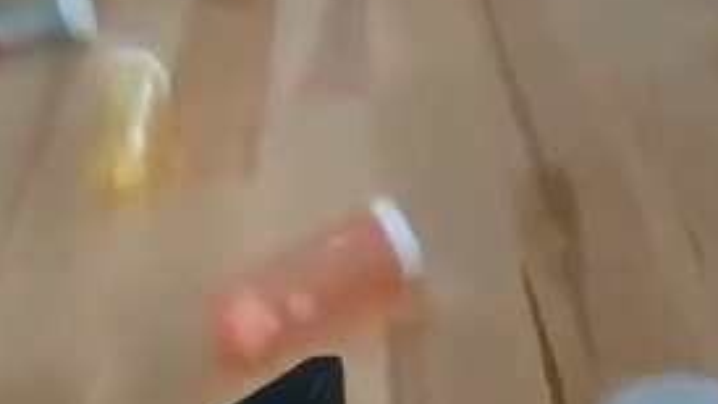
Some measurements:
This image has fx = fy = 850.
<question>In this photo, does pixel column 583, row 350 lie less than 17 cm from the point the shot was taken from? True or false?</question>
<answer>False.</answer>
<question>What's the depth to pixel column 596, row 24? Measure in centimetres. A rough figure will do.</question>
<answer>37 cm.</answer>
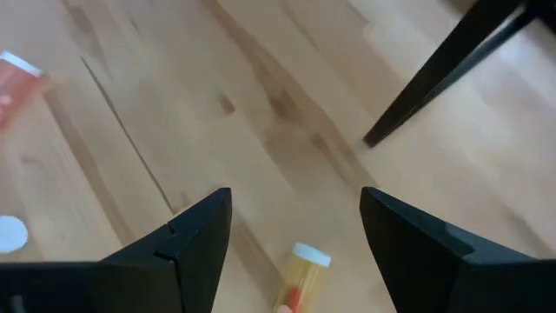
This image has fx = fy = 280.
<question>In this photo, does pixel column 446, row 256 lie less than 5 cm from the point the shot was taken from? True or false?</question>
<answer>False.</answer>
<question>What's the depth to pixel column 532, row 43? Measure in centimetres. A rough figure will do.</question>
<answer>24 cm.</answer>
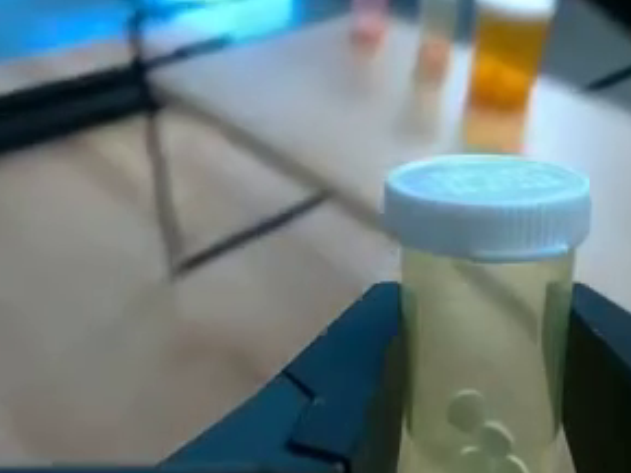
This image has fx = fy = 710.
<question>In this photo, does pixel column 376, row 16 lie less than 30 cm from the point the shot was taken from? True or false?</question>
<answer>False.</answer>
<question>What's the depth to pixel column 332, row 288? Measure in centimetres. A rough figure will do.</question>
<answer>50 cm.</answer>
